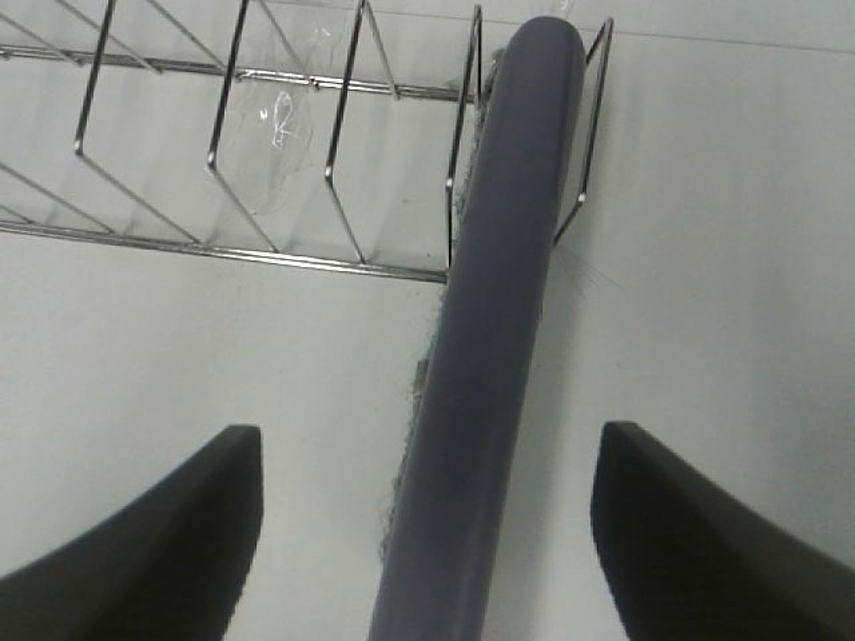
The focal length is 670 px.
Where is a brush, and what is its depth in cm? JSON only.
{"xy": [501, 267], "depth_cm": 19.6}
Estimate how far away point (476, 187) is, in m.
0.211
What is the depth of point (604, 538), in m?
0.100
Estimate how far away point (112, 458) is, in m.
0.296
